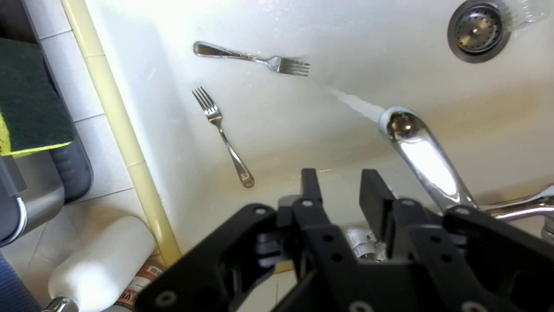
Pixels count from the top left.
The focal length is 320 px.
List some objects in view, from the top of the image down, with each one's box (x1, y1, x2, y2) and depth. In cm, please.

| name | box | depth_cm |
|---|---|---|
| white sink | [87, 0, 554, 251] | 61.4 |
| metal sink strainer | [448, 0, 509, 63] | 56.3 |
| silver fork | [193, 41, 310, 76] | 58.1 |
| silver fork | [192, 87, 254, 188] | 59.7 |
| chrome faucet | [378, 107, 554, 244] | 23.1 |
| white soap bottle | [48, 217, 155, 312] | 34.4 |

